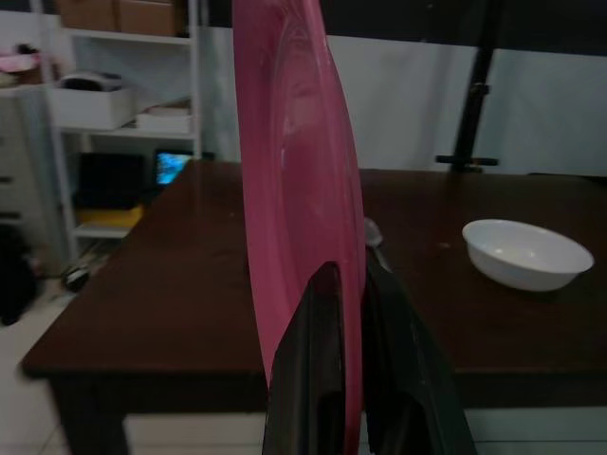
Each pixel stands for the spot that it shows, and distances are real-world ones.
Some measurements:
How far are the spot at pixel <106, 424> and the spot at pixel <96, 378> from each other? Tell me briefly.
Roughly 6.3 cm.

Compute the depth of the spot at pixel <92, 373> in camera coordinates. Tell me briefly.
It's roughly 32.7 cm from the lens.

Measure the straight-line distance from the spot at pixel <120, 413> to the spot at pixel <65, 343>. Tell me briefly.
roughly 8.1 cm

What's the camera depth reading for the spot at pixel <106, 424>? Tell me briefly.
36.0 cm or so.

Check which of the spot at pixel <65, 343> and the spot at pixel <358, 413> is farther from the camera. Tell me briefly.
The spot at pixel <65, 343>, I'd say.

